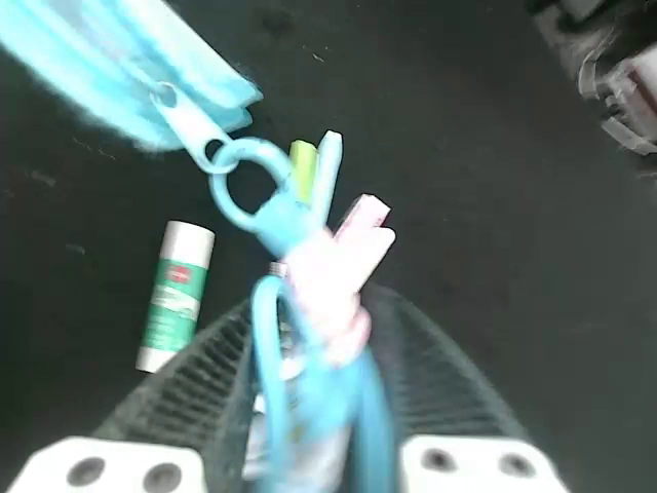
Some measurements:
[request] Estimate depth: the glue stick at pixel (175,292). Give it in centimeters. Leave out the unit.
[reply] 25.4
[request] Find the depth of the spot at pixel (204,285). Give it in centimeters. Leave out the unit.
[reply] 27.5
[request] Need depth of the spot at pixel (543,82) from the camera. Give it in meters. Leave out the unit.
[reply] 0.391
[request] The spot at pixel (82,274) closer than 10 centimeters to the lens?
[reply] no
